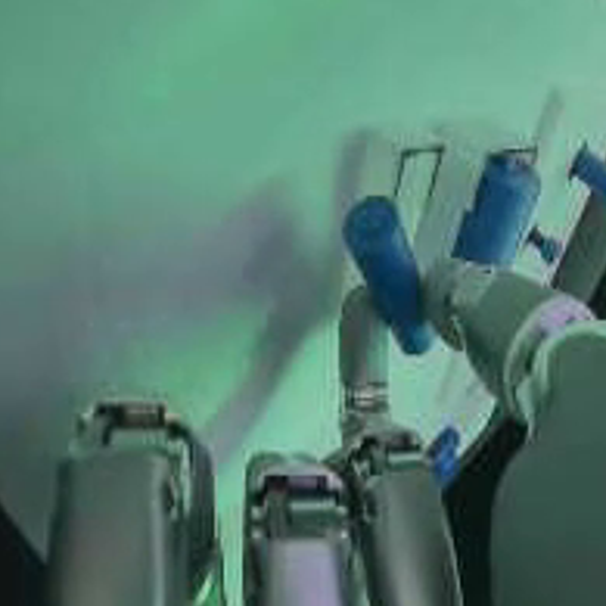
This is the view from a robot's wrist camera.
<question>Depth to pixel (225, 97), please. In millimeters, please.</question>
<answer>87</answer>
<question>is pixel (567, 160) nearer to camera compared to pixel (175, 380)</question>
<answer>No.</answer>
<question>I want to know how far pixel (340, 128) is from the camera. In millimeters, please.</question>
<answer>109</answer>
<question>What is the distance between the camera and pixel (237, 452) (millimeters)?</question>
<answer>145</answer>
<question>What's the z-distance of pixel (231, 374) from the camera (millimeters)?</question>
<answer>126</answer>
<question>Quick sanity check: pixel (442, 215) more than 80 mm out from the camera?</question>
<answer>Yes.</answer>
